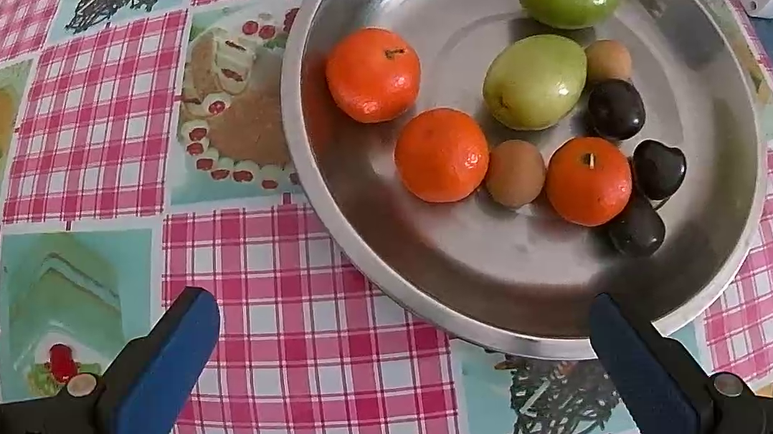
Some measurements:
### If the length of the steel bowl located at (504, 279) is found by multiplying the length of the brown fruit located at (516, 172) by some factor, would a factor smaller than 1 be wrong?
yes

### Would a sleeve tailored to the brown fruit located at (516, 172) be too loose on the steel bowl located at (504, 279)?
no

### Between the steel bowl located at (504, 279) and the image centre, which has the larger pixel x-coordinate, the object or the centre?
the object

